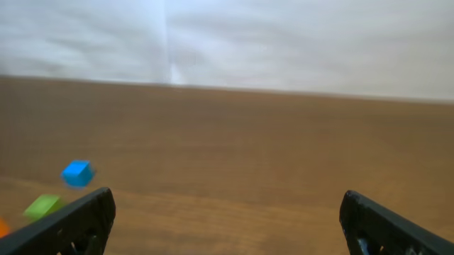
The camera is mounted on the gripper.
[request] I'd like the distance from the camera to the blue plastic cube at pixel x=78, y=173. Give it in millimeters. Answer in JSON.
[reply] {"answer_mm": 327}
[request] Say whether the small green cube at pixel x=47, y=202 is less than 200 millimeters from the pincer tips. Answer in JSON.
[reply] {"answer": false}
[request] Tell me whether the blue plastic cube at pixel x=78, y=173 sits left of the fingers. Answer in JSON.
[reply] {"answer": true}
